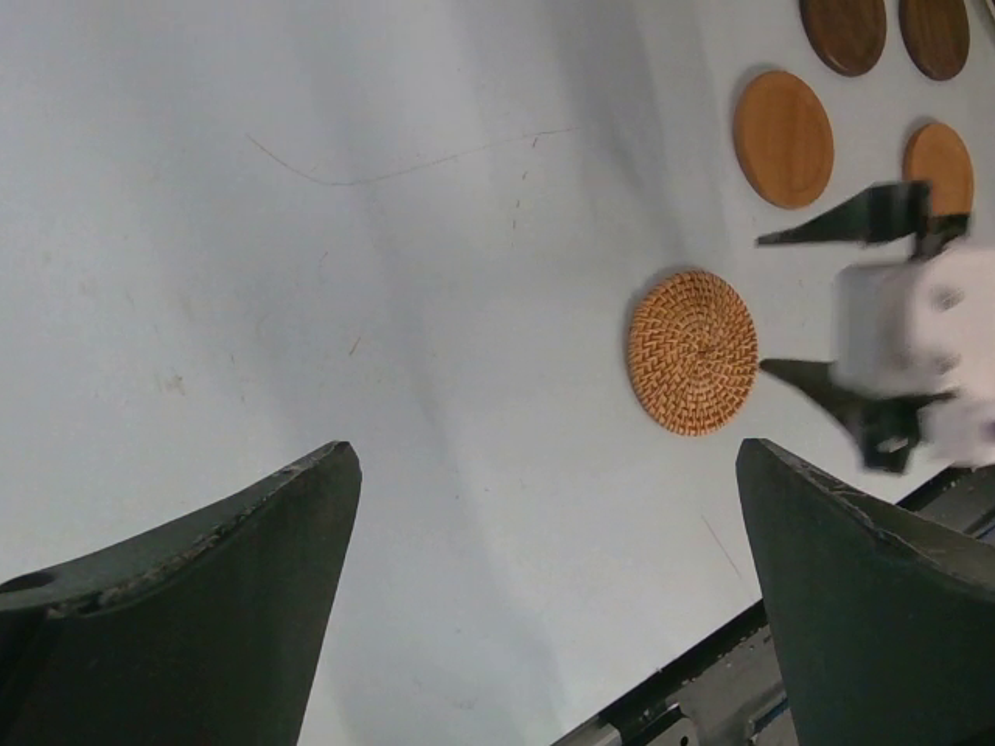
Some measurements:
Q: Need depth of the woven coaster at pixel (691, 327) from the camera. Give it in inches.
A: The woven coaster at pixel (691, 327) sits about 15.7in away.
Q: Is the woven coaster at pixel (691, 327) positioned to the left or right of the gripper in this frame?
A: My answer: right.
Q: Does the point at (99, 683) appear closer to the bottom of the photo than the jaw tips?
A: Yes.
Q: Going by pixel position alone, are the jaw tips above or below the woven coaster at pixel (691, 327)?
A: The jaw tips appear below the woven coaster at pixel (691, 327) in the picture.
